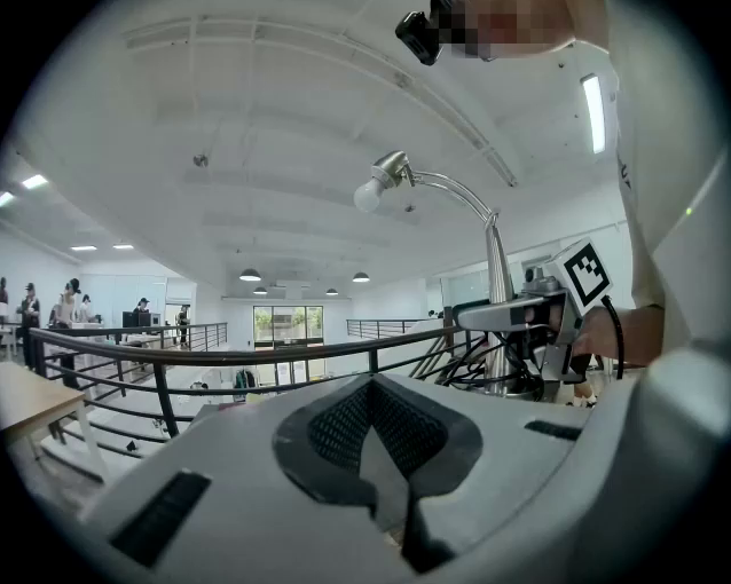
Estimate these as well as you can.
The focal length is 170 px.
Prompt: Tell me how far into the scene the railing at [276, 354] sits, measured from the camera.
Response: 0.95m

Prompt: Please verify whether the lens is less than 11m from the spot at pixel [311, 290].
Response: yes

Prompt: Compute the depth of the spot at pixel [295, 282] in camera coordinates.
Response: 6.92m

